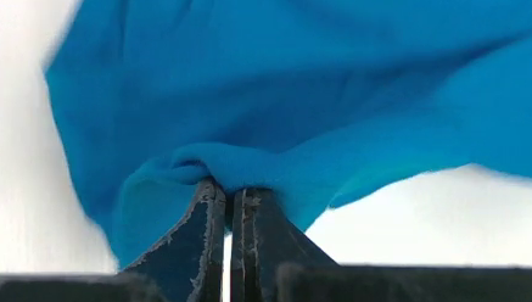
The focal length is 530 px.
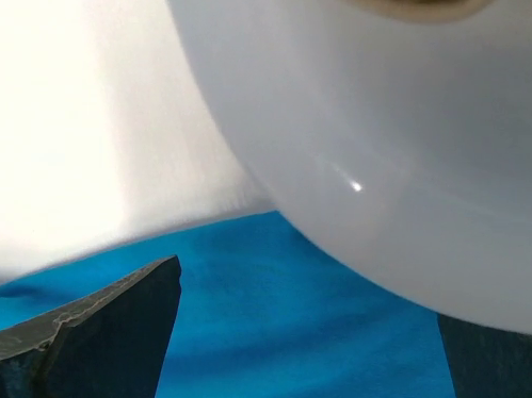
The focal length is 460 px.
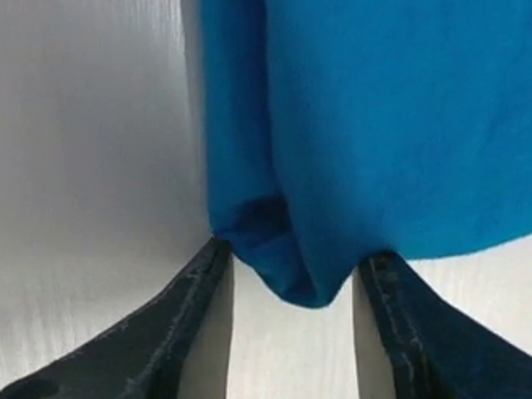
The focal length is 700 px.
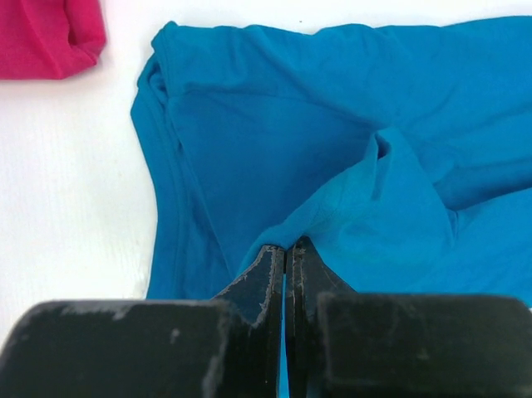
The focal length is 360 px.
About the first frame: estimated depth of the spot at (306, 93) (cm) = 31.8
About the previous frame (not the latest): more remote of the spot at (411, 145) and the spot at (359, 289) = spot at (411, 145)
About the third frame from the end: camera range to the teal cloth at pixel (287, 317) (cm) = 17.0
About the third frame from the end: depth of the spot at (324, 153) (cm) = 15.5
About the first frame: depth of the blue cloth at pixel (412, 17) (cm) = 33.4
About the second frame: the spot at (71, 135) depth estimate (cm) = 19.7
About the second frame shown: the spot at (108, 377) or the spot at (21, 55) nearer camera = spot at (108, 377)
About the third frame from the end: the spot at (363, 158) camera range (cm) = 15.0
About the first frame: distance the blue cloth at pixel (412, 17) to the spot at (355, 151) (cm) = 14.7
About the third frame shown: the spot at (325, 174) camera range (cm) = 14.5
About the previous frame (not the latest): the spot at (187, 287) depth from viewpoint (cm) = 11.4
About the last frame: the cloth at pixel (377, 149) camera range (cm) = 21.2
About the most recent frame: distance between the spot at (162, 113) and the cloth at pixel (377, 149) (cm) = 15.0
